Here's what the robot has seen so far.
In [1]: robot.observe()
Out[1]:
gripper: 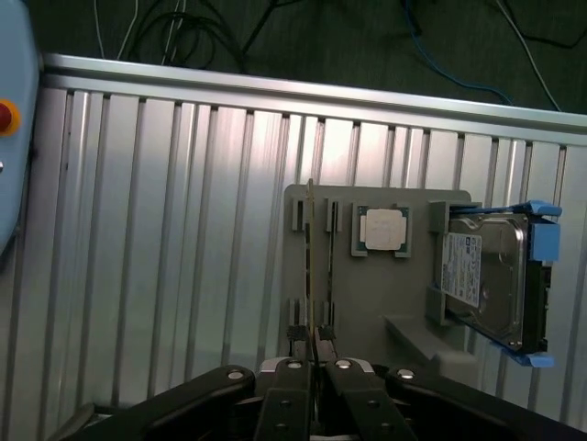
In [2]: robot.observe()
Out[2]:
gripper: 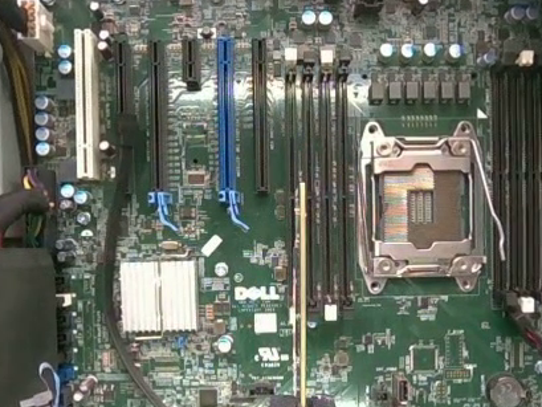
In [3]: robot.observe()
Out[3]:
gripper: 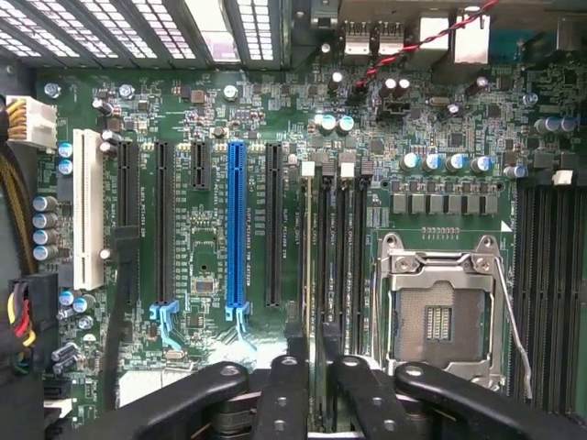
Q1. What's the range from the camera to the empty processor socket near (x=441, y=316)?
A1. 20.8 centimeters

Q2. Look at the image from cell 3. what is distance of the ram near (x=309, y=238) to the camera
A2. 20.4 centimeters

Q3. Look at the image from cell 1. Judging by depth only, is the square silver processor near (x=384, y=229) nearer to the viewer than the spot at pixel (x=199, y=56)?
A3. Yes

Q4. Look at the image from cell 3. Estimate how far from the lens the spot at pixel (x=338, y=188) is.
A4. 20.3 centimeters

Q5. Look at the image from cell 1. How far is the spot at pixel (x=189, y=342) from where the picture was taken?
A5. 40.2 centimeters

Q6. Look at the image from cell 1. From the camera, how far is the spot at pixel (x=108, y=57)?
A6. 121.1 centimeters

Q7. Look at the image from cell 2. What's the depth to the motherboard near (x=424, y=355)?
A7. 31.2 centimeters

